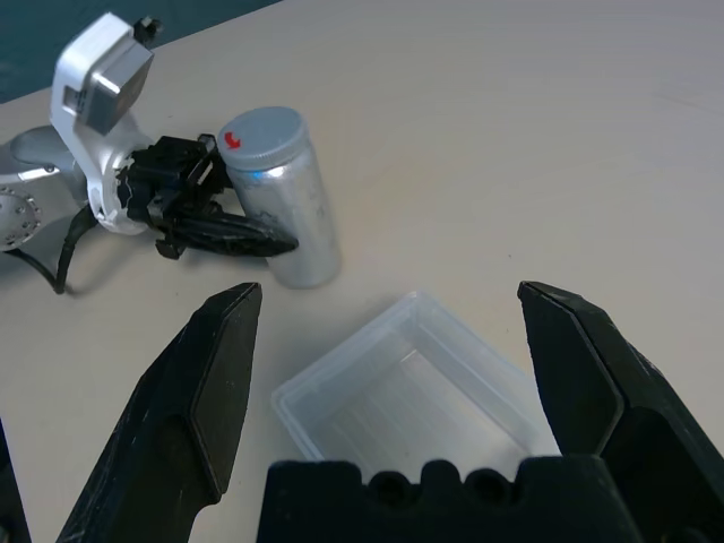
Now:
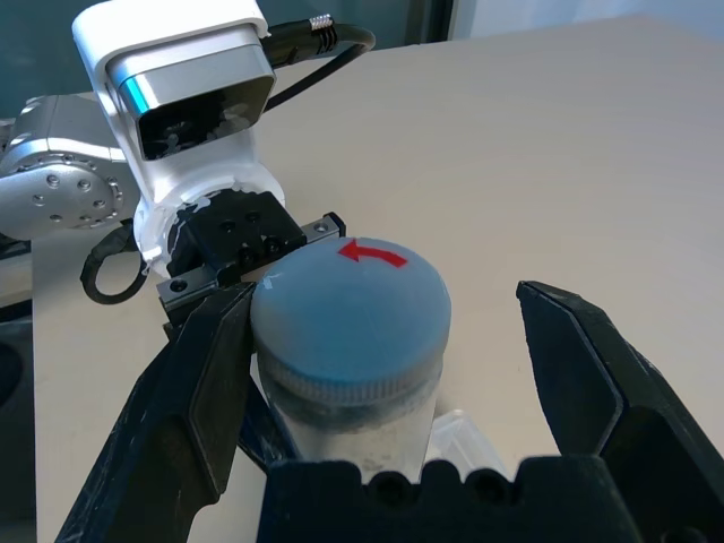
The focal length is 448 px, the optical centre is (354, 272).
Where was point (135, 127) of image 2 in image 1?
moved
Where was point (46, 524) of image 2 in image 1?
[32, 506]
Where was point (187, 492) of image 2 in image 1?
on the gripper
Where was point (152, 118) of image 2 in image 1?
moved
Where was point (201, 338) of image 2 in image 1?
on the gripper
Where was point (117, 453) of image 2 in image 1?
on the gripper
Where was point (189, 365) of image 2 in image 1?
on the gripper
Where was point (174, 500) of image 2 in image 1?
on the gripper
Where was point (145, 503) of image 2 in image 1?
on the gripper
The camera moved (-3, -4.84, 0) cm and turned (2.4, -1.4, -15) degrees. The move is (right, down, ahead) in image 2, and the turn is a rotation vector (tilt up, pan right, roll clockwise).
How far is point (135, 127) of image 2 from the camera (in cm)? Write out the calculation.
In image 1: it moved, so can't triangulate
Depth by eye ~ 14.5 cm
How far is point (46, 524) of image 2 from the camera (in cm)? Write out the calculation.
In image 1: (32, 506)
Lens distortion: small
With the camera's turn undone = (32, 506) rotated by (-2.4, 1.4, 15) degrees = (-9, 435)
Shift in y = 435 - 524 = -89 px
Pixels from centre = 435 - 272 = 163 px
Depth = (focal length * move down - pixels from centre * move ahead) / shift = (448 * (-4.84) - 163 * 0) / (-89) = (-2168.32 - 0) / (-89) = -2168.32 / (-89) = 24.4 cm
